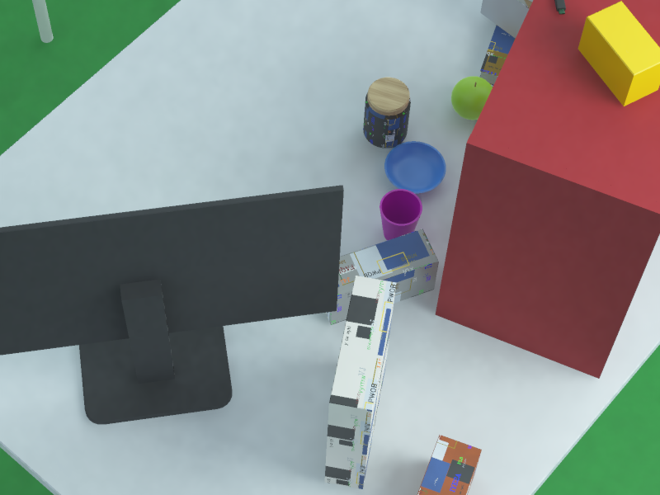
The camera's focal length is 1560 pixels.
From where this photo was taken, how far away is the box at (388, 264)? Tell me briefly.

Roughly 2.34 meters.

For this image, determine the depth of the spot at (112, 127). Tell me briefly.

Roughly 2.56 meters from the viewpoint.

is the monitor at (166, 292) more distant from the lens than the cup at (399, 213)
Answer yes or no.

No

